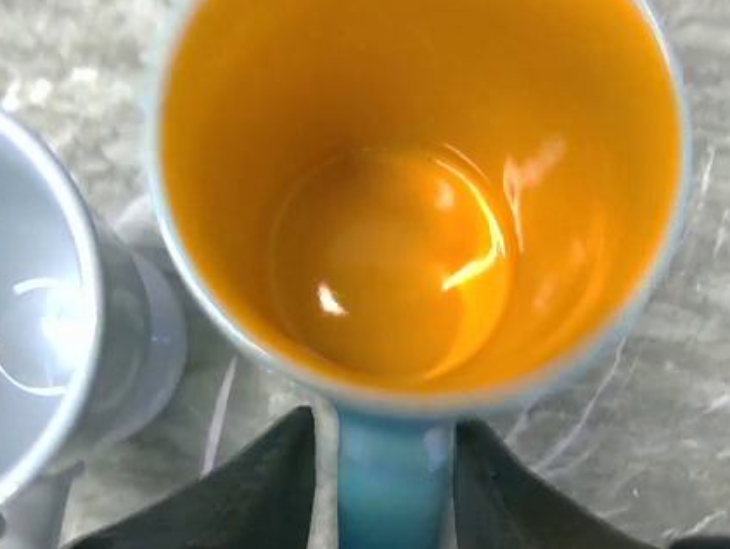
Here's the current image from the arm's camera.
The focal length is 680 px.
Query: I need to know whether the mug at x=421, y=144 is less than 0.1m from the hand's fingertips.
Result: Yes
